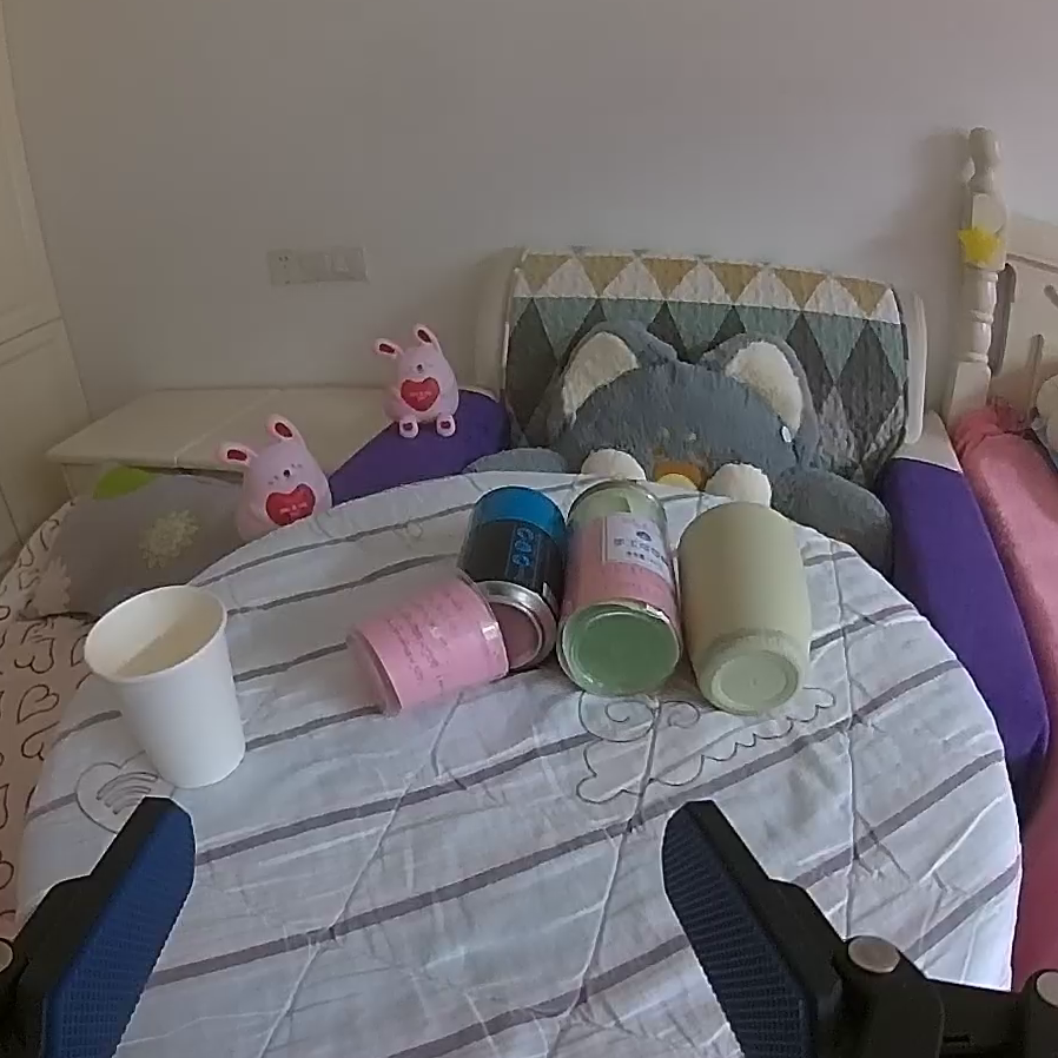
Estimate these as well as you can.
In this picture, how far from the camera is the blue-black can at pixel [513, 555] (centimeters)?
About 40.7cm.
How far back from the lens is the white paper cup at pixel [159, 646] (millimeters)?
The camera is 366mm from the white paper cup at pixel [159, 646].
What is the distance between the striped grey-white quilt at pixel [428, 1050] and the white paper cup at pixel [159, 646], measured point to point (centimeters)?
About 24.0cm, straight-line.
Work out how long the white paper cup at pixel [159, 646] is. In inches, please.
Best guess, 4.0in.
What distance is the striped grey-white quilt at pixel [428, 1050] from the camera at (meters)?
0.243m.
